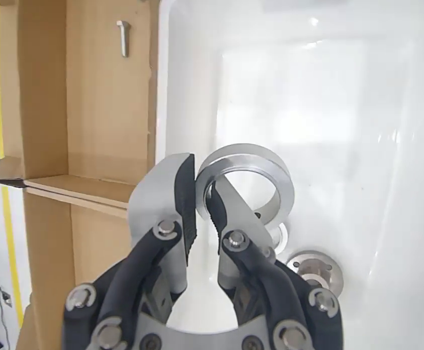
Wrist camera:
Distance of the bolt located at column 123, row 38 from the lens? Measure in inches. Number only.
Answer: 11.6
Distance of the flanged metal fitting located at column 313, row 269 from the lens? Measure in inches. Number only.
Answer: 9.2
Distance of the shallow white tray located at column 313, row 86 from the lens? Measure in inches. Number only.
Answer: 9.0
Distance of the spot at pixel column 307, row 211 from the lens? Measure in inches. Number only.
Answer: 9.6
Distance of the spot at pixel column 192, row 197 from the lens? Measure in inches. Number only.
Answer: 4.6
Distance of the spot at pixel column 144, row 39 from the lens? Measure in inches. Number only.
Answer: 11.5
